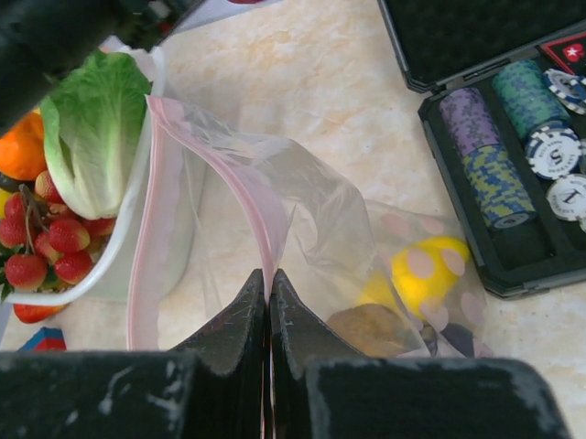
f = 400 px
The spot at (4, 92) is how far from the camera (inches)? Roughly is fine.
Close to 8 in.

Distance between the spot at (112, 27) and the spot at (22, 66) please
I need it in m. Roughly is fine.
Roughly 0.06 m.

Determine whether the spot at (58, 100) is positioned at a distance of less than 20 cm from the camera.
No

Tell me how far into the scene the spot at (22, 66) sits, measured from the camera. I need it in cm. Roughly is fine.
21 cm or so.

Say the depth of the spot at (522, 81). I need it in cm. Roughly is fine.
Roughly 35 cm from the viewpoint.

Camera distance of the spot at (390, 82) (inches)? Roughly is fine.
20 in from the camera.

